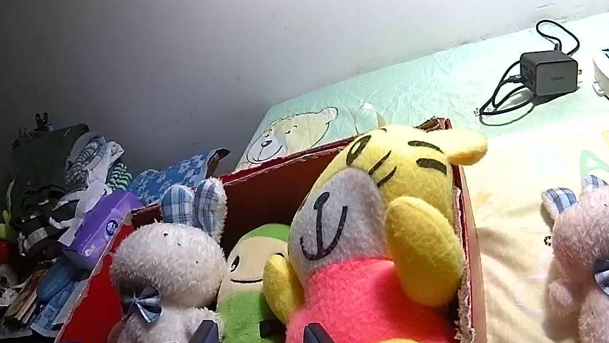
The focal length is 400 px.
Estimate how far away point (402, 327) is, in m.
0.149
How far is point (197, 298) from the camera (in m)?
0.259
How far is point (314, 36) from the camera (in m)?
0.606
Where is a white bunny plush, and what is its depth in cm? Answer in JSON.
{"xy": [167, 271], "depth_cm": 25.0}
